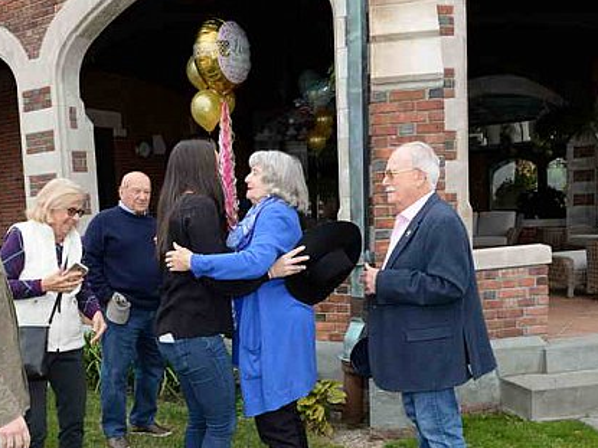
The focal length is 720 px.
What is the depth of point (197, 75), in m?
6.902
